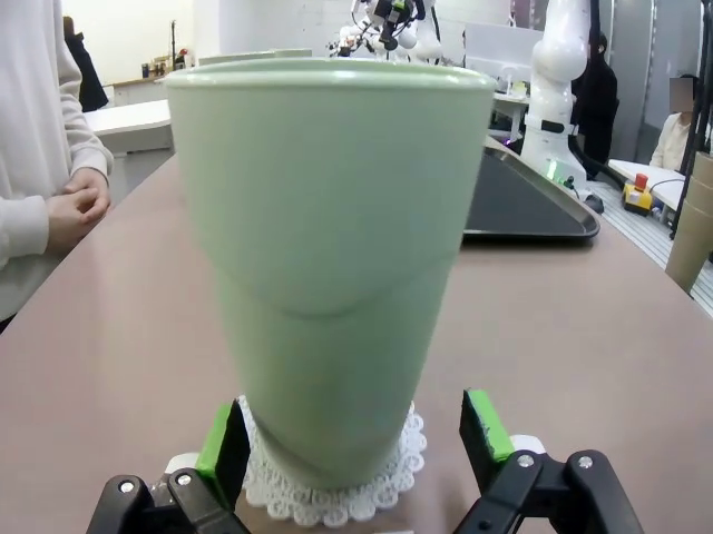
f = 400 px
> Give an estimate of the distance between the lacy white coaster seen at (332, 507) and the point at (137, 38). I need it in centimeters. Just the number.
497.1
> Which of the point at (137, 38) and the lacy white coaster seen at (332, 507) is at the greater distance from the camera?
point at (137, 38)
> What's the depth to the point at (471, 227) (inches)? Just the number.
15.1
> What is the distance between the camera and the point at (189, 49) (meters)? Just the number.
3.756
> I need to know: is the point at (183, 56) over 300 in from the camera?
no
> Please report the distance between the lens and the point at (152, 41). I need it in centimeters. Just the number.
361.3
